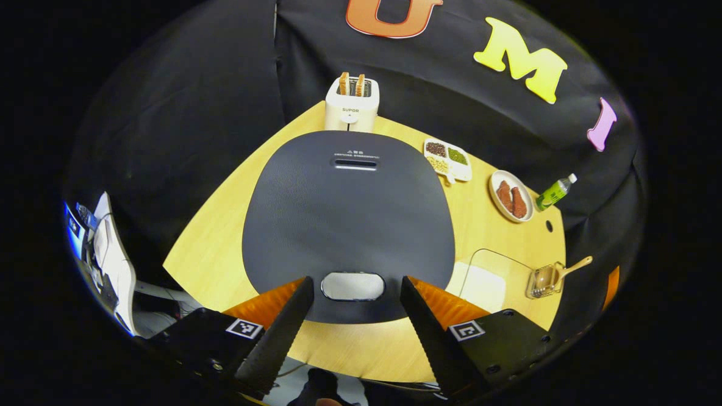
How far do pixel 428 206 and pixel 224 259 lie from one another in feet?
1.103

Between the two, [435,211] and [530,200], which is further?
[530,200]

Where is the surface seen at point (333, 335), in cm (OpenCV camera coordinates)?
(-4.3, 22.3, 22.3)

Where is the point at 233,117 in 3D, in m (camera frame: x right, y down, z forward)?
(-0.505, -0.382, 0.576)

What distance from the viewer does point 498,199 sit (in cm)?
40.7

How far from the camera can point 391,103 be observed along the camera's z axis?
0.609 metres

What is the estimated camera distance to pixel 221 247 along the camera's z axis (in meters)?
0.276

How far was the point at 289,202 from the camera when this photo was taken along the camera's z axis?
16.6 cm

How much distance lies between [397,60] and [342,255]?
0.678m

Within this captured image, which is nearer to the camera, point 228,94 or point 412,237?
point 412,237

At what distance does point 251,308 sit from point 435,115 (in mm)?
724

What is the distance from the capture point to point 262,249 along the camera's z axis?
140 millimetres

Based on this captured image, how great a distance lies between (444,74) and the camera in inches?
17.68

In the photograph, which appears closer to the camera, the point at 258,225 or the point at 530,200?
the point at 258,225

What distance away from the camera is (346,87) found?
0.375m

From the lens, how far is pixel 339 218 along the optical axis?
164 millimetres

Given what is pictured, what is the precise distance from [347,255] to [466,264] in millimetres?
287
